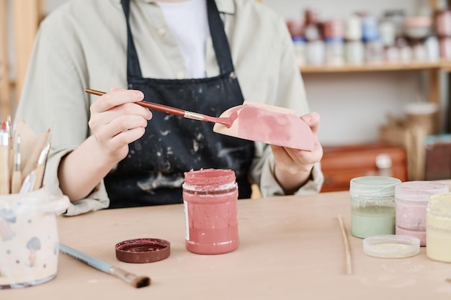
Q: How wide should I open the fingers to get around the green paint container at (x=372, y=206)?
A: 71 mm
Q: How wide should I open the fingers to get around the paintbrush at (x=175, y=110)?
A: 8 mm
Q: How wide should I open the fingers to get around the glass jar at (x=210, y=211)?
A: 60 mm
